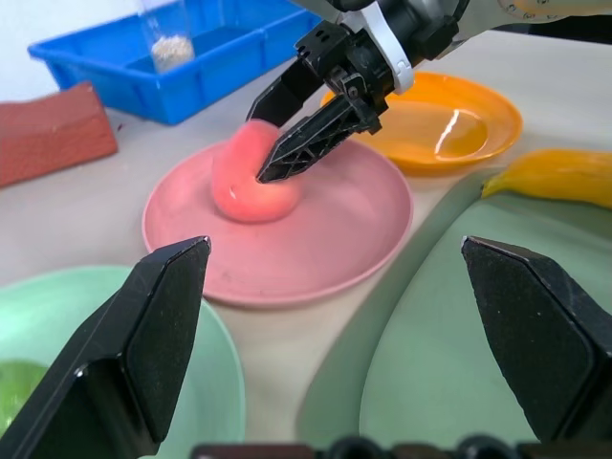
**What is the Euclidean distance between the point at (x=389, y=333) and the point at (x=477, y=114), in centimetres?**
around 29.9 centimetres

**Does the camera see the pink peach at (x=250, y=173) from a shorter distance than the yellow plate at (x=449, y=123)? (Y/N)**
Y

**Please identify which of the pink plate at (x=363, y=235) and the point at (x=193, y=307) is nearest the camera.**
the point at (x=193, y=307)

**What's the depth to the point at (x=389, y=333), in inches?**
around 8.3 inches

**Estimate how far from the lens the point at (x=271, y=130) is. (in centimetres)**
around 27.5 centimetres

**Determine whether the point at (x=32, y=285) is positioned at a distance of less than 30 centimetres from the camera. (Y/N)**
Y

